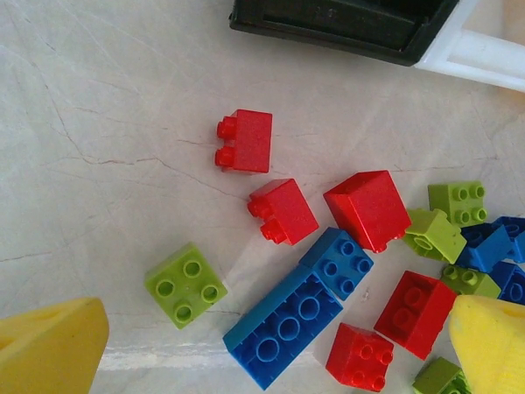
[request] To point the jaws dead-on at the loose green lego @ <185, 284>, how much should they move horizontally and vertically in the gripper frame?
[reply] left 47 millimeters / down 51 millimeters
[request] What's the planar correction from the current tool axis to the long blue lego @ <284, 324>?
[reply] right 5 millimeters / down 86 millimeters
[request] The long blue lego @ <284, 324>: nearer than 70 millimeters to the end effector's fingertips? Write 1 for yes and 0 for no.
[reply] 0
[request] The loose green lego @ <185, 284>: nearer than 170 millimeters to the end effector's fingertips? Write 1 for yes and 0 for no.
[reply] 1
